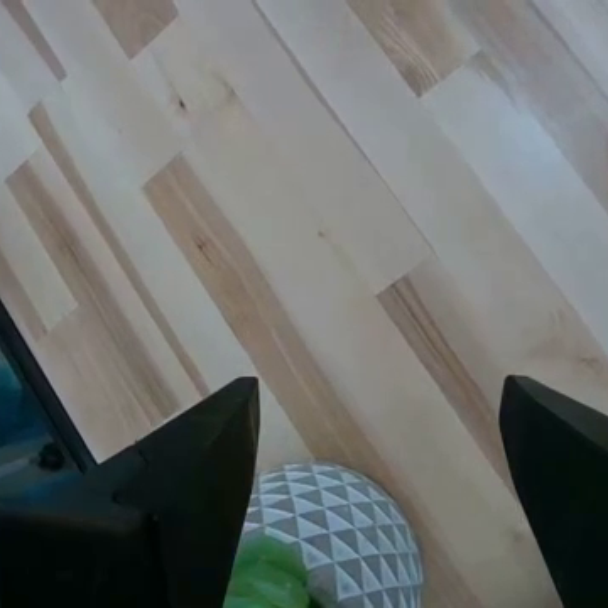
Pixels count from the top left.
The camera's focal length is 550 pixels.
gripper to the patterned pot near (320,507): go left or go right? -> left
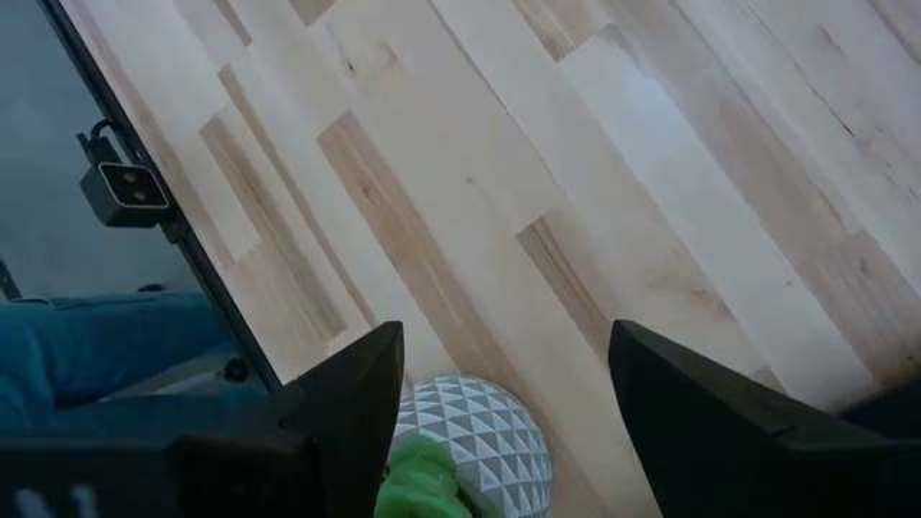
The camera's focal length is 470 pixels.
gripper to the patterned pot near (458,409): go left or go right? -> left
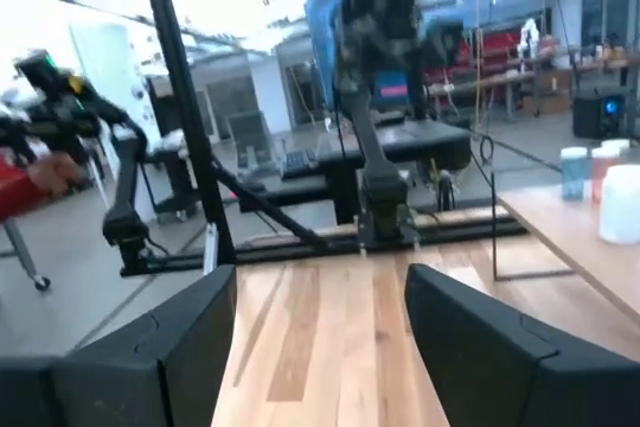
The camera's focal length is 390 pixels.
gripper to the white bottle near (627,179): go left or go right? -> right
